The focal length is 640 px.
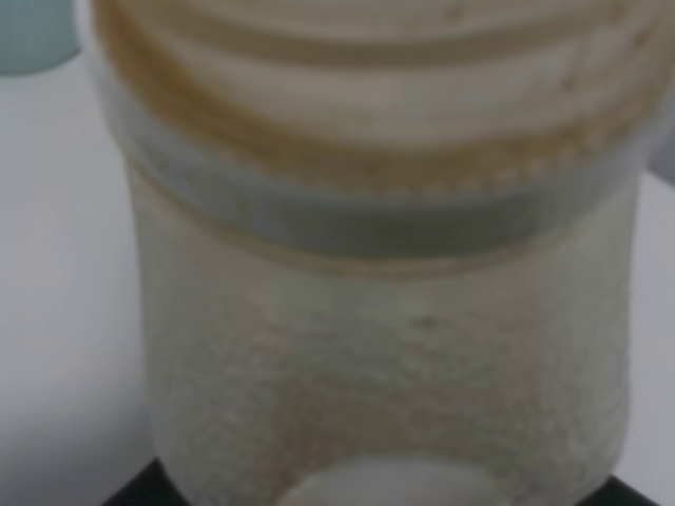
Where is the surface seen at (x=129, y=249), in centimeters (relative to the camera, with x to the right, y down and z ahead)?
(-5.8, -0.1, 17.6)

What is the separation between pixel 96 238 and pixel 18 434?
0.185ft

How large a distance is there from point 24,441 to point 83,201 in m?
0.070

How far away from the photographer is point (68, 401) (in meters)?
0.148

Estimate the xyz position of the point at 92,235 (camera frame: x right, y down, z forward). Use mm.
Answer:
(-68, -5, 178)

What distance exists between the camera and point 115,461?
14.1 centimetres

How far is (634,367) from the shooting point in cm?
16.7

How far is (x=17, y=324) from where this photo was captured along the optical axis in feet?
0.521

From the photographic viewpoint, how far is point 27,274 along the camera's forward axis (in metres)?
0.168

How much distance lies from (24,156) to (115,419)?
9.0 centimetres

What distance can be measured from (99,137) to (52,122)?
0.015 m

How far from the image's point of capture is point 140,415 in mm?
148

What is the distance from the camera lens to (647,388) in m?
0.164

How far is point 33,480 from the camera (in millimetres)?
137

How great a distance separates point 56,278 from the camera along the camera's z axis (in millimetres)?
168

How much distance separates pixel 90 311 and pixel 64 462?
39mm

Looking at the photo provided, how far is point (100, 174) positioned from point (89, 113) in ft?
0.087

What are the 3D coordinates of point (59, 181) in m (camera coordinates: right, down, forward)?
(-0.081, -0.021, 0.187)
